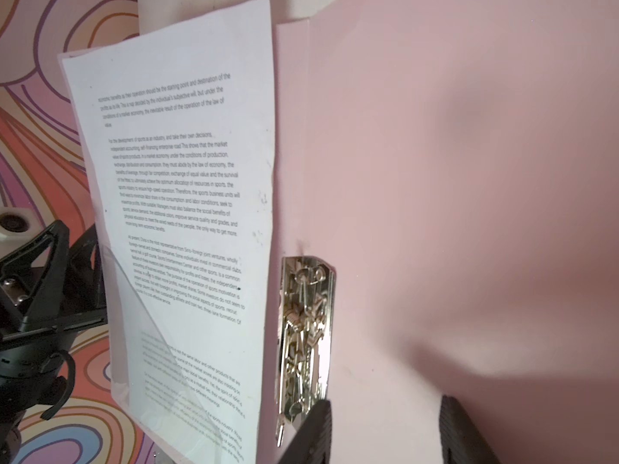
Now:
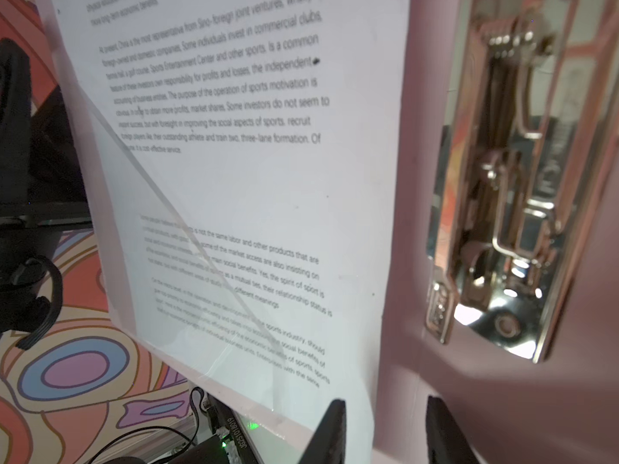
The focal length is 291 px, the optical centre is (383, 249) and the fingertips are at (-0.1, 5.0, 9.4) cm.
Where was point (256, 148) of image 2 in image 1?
[211, 316]
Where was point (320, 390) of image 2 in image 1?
out of view
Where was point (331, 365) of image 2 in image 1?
[244, 448]
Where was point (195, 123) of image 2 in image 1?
[180, 292]
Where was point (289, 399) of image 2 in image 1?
out of view
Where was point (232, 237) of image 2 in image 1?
[196, 359]
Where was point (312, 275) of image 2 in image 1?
[236, 391]
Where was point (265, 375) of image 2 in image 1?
[210, 450]
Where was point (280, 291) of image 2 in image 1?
[220, 397]
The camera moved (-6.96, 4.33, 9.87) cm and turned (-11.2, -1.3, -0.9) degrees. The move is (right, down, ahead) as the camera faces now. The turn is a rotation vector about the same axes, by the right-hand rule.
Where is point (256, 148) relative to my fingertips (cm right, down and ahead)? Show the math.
Match in image 1: (211, 316)
Lens distortion: small, but non-square pixels can throw off triangulation
Depth ≈ 10.6 cm
Right of the camera ≈ -4.6 cm
Down from the camera ≈ -3.5 cm
From the fingertips = (right, down, depth) − fingertips = (-4.6, -3.5, 10.6) − (-0.1, 5.0, 9.4) = (-4.5, -8.5, 1.2) cm
Would closing now pinch that exact spot? no
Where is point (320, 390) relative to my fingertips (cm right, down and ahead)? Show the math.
Match in image 1: out of view, so can't triangulate
Depth ≈ 12.9 cm
Right of the camera ≈ -2.8 cm
Down from the camera ≈ 5.9 cm
From the fingertips = (right, down, depth) − fingertips = (-2.8, 5.9, 12.9) − (-0.1, 5.0, 9.4) = (-2.7, 0.9, 3.5) cm
Would closing now pinch that exact spot? no
